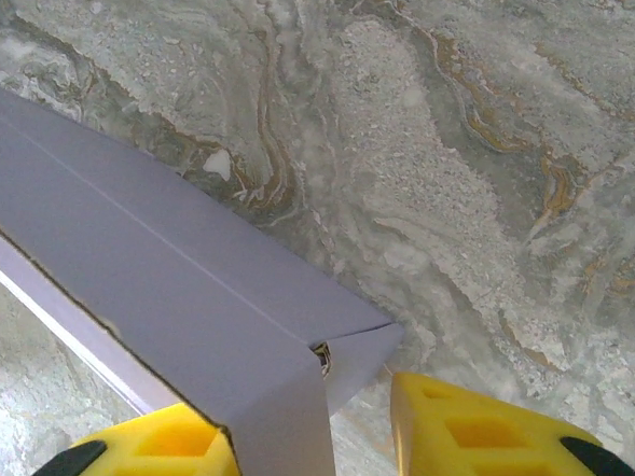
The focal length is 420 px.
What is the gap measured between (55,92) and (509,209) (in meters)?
0.34

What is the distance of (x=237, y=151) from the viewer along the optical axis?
0.27 m

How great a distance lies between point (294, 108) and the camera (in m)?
0.26

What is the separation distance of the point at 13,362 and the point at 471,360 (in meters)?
0.31

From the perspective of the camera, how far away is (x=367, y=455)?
0.722 ft

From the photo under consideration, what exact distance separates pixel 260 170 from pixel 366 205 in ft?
0.23

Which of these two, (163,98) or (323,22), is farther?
(163,98)

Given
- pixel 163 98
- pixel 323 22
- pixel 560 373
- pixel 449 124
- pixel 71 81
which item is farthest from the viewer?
pixel 71 81

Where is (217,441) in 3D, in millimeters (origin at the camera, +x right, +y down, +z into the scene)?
(-16, 32, 66)

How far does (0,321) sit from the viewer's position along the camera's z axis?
31.2cm

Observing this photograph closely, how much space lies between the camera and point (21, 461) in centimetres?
28.8

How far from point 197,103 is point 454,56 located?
16.7cm

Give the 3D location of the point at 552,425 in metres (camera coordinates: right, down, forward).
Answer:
(0.038, 0.030, 0.066)

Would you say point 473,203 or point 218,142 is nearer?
point 473,203

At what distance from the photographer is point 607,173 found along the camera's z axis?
0.668 feet

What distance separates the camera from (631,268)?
0.20 metres

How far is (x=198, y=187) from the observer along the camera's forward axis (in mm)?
276

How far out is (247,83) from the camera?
276 millimetres

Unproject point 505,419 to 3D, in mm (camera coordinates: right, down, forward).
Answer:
(31, 30, 69)

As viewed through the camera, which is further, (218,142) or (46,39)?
(46,39)

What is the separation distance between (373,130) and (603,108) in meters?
0.12

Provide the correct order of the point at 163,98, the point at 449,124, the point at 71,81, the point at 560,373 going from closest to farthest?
1. the point at 560,373
2. the point at 449,124
3. the point at 163,98
4. the point at 71,81

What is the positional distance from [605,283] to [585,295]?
0.01m
